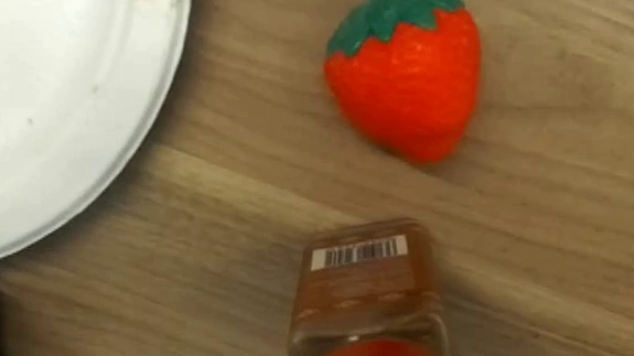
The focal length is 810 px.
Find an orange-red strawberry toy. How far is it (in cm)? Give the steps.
Position in the image: (412, 77)
Edge pixels: (335, 30), (477, 101)
Size in pixels = sqrt((477 - 335)^2 + (101 - 30)^2) = 159 px
True size: about 4.4 cm
Distance from the camera = focal length * true size / size in pixels = 810 * 4.4 / 159 = 22.4 cm
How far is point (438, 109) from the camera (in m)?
0.223
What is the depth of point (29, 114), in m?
0.256
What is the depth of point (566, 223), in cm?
27.8
